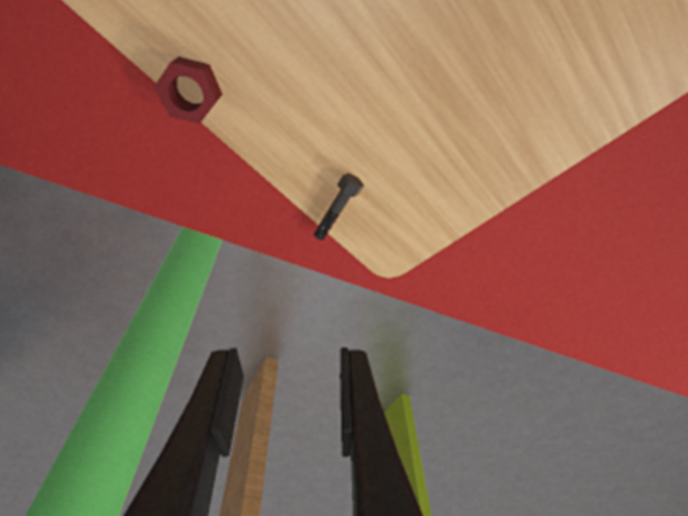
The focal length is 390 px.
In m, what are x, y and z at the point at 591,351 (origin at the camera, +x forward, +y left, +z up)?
(0.249, -0.152, -0.057)

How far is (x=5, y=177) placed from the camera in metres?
0.92

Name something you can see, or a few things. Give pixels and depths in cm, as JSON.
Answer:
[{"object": "nut", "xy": [174, 96], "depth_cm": 13.9}, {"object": "bolt", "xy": [347, 189], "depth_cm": 16.2}]

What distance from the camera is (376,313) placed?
4.139 ft

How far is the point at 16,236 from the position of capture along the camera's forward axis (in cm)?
103.4

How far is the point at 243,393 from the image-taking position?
4.986ft

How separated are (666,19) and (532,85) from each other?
45mm

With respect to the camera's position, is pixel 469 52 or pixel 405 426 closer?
pixel 469 52

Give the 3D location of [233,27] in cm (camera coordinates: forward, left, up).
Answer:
(13.2, 3.9, 8.0)

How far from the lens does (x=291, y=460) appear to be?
1869 mm

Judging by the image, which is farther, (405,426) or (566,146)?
(405,426)

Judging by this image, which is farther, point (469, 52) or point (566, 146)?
point (566, 146)

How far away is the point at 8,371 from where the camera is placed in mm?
1401

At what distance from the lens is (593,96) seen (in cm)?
15.2

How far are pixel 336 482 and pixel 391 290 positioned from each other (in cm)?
213.1

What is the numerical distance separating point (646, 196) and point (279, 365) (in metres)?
1.35

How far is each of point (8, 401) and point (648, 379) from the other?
6.708 ft

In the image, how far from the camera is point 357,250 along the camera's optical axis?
0.638ft
